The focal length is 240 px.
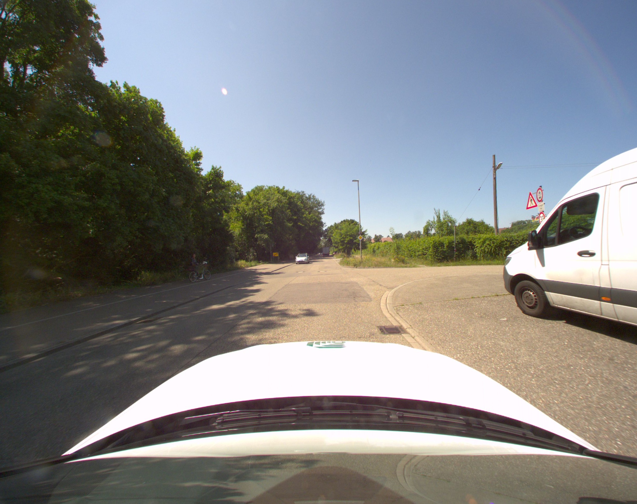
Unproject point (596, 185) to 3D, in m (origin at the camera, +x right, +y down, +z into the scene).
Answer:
(3.93, -0.92, 3.43)

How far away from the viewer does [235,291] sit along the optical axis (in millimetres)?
10777

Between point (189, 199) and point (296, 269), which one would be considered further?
point (296, 269)

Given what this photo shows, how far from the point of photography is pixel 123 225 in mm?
10821

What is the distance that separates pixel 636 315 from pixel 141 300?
12.4 meters

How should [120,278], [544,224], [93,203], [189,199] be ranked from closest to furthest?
1. [544,224]
2. [93,203]
3. [120,278]
4. [189,199]

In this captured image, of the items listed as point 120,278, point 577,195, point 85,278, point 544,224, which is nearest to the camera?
point 577,195

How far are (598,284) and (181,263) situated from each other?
19823 mm

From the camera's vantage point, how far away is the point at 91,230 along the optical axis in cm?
946

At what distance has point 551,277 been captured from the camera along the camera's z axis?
4.14 m

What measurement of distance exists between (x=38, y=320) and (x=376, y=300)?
30.8ft

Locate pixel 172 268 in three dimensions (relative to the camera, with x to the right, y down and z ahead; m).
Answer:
(-10.61, 1.21, 16.80)

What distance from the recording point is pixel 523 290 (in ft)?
15.8

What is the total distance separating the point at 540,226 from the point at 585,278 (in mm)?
1141

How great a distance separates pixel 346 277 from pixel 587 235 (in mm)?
10326

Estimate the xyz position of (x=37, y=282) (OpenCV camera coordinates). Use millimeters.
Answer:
(-11607, 1267, 9682)

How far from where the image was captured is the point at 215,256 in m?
22.3

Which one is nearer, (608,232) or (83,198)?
(608,232)

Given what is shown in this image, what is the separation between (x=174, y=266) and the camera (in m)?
16.5

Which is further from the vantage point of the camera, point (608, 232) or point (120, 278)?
point (120, 278)

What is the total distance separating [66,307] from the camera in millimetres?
8001

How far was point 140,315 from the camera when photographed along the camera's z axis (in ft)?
22.4

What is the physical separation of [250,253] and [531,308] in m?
37.2
